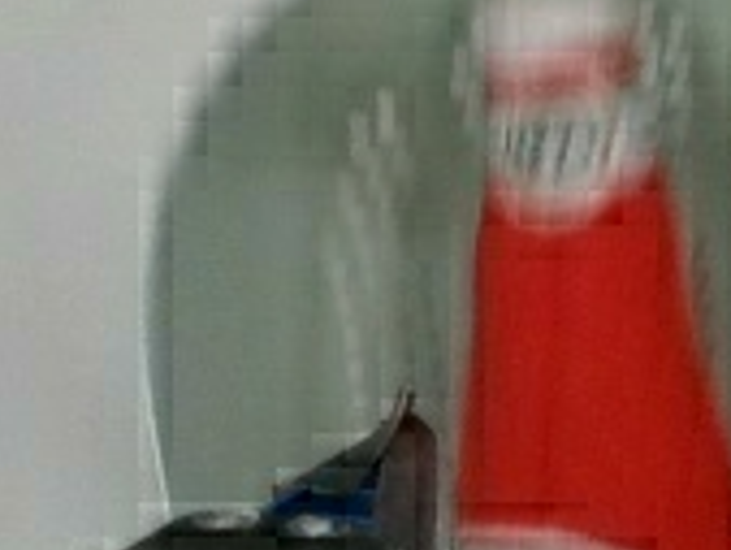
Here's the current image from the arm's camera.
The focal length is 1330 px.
distance camera to the point at 188,36: 342 millimetres.
estimated depth of the point at 581,15: 318 millimetres.
the point at 118,175 → the point at 400,300 length: 83 millimetres.
the point at 75,396 depth estimate: 362 millimetres.
distance camera to the point at 650,443: 305 millimetres.
range the point at 188,36 to the point at 650,443: 153 millimetres.
depth reading for the point at 400,300: 329 millimetres.
